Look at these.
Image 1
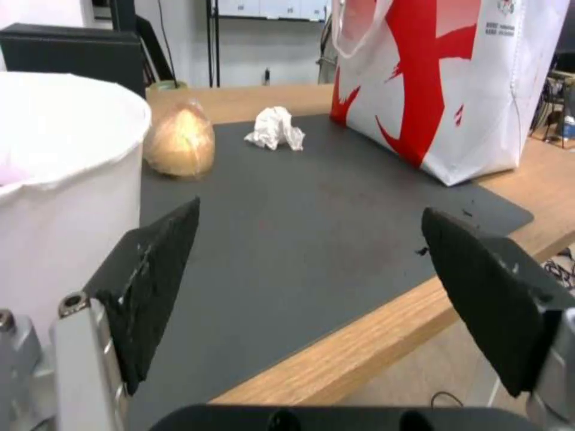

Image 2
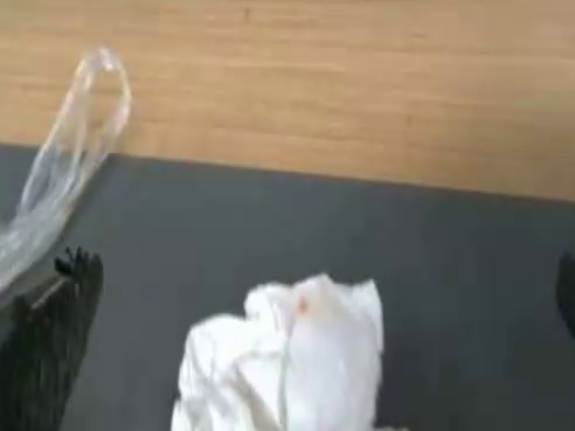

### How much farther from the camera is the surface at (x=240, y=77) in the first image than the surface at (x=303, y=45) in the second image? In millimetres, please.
2739 millimetres

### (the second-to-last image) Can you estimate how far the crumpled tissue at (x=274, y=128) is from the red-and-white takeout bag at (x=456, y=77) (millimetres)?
~253 millimetres

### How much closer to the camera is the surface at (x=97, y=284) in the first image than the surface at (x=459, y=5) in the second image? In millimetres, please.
227 millimetres

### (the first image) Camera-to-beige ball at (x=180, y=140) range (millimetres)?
~350 millimetres

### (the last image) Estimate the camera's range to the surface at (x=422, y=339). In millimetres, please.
~177 millimetres

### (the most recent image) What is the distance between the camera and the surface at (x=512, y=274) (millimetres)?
~192 millimetres

